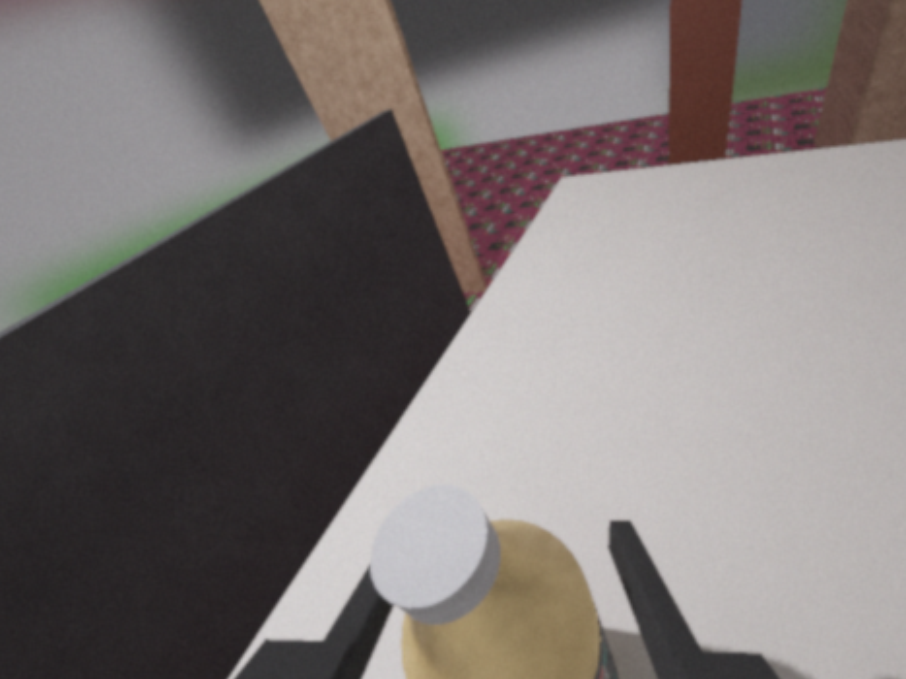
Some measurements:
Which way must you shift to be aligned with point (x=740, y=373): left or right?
For point (x=740, y=373), it's right.
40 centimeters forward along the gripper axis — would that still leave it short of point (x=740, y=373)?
nope
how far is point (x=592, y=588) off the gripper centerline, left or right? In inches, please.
Maybe 1.9 inches to the right.
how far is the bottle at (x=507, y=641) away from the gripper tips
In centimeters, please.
Around 4.0 centimeters, I'd say.
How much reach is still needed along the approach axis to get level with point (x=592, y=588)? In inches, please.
I'd say 4.2 inches.
